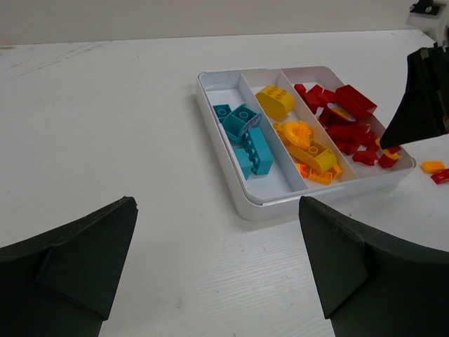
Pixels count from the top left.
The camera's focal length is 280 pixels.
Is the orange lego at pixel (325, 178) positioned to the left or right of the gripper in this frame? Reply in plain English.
Compared with the jaws, the orange lego at pixel (325, 178) is off to the right.
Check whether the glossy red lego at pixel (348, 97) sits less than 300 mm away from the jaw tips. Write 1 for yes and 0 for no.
0
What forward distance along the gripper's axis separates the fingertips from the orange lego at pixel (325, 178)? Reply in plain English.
The approach-axis offset between the TCP and the orange lego at pixel (325, 178) is 154 mm.
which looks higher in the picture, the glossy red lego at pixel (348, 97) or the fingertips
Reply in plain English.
The glossy red lego at pixel (348, 97) is higher in the picture.
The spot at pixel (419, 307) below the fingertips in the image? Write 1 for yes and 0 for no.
1.
